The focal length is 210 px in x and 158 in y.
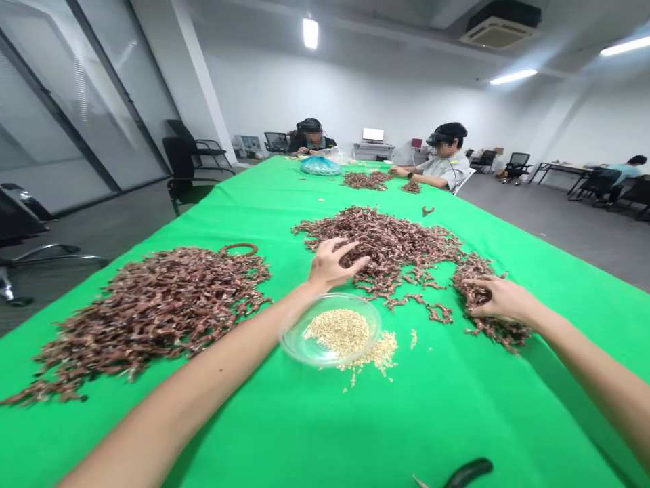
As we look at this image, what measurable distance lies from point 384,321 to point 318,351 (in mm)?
122

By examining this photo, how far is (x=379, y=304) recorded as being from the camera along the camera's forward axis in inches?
16.17

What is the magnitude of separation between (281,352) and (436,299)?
11.57 inches

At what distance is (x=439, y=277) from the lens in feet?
1.515

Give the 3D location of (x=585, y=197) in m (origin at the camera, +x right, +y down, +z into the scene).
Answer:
(5.617, -1.360, 3.347)

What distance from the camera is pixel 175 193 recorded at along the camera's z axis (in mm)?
1994

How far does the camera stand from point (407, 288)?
43.4cm

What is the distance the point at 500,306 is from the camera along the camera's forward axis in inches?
11.35

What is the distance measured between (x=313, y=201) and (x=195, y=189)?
6.071 feet

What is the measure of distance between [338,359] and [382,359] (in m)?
0.065

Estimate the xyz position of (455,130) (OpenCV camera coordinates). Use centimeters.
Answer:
(85.2, -101.7, 124.7)

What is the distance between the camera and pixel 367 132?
5104 millimetres

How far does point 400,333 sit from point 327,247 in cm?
25.7

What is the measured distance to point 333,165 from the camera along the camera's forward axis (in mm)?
1488

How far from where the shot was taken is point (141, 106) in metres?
3.035

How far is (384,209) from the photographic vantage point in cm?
89.5

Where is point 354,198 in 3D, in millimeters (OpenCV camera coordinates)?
(146, -290, 1035)
